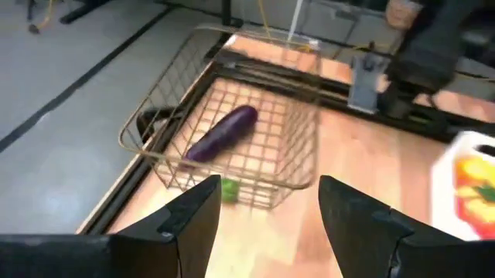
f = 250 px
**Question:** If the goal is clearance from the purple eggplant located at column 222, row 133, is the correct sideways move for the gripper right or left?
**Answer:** right

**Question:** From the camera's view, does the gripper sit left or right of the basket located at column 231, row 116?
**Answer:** right

